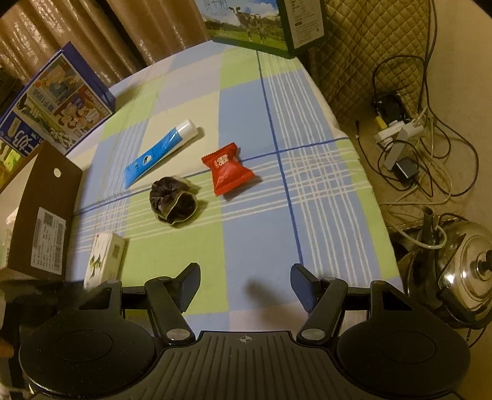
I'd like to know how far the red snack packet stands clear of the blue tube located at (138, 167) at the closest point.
~2.0 inches
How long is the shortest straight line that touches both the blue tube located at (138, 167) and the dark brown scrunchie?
~2.4 inches
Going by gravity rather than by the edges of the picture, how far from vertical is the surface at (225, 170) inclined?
~76 deg
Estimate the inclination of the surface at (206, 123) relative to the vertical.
~90 deg
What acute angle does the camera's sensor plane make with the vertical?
~58 deg
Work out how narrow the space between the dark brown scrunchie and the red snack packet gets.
~0.9 inches
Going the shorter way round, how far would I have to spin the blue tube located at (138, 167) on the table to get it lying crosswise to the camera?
~22 deg
